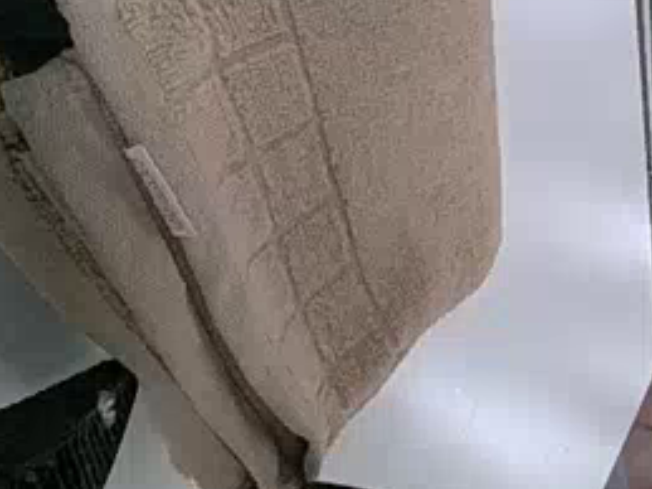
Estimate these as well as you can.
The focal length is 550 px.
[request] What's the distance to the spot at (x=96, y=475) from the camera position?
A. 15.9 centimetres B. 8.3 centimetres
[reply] A
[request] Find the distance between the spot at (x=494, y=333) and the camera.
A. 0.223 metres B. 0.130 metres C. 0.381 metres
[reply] C
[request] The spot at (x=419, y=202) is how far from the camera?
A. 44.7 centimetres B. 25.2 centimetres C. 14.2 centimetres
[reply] B
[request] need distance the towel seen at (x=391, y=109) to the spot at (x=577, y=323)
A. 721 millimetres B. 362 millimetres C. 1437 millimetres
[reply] B
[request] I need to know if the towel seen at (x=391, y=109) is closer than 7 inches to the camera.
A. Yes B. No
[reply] B
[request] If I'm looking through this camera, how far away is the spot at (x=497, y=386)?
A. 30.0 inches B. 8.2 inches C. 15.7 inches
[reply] C
